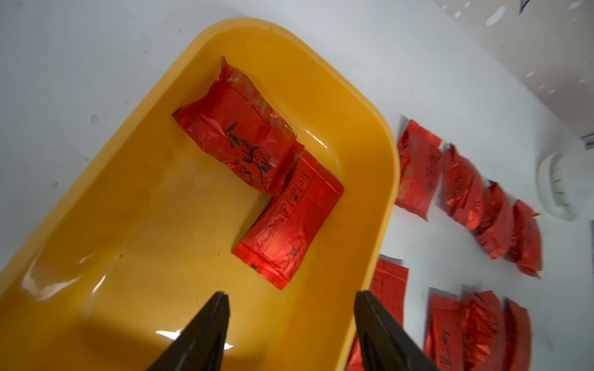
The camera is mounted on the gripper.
Operator: Does the yellow storage box at (128, 224) sit beyond the 3 inches mark from the camera?
Robot: yes
Operator: How far from the camera would you say the surface at (413, 17) is?
Robot: about 12.1 inches
